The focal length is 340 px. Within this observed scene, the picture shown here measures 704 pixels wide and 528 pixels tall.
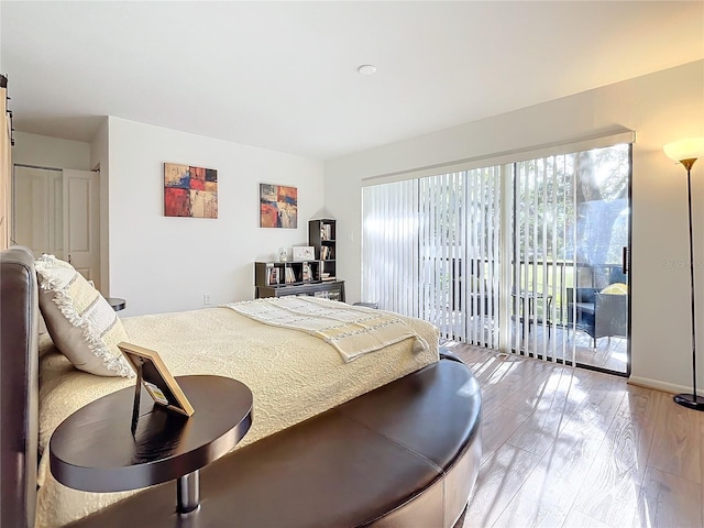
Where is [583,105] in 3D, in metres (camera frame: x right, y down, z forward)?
(2.12, -1.45, 3.12)

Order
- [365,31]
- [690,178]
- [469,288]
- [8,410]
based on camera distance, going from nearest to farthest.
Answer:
[8,410]
[365,31]
[690,178]
[469,288]

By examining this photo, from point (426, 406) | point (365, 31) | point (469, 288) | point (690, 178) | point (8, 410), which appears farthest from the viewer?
point (469, 288)

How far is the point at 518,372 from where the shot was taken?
314cm

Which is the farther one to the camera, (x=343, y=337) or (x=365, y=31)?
(x=365, y=31)

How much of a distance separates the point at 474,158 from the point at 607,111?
122cm

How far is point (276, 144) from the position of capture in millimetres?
4738

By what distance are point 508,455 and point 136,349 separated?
6.41ft

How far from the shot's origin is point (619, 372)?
3.08m

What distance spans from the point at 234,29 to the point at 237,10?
0.63 ft

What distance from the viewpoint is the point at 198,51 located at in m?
2.42

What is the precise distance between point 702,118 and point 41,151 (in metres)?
6.86

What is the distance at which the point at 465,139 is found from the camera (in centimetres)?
392

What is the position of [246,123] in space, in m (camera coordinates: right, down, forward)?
(-1.20, -1.60, 3.90)

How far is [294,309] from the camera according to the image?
2.43 m

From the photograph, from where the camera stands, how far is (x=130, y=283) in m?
3.81

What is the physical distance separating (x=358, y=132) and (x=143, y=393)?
3.88 metres

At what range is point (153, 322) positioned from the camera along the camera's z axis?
209 cm

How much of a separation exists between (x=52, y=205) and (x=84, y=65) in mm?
2528

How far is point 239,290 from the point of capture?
476cm

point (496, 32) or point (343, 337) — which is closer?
point (343, 337)

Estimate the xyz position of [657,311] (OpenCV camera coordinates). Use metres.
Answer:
(2.54, 0.40, 2.84)

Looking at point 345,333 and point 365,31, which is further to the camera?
point 365,31
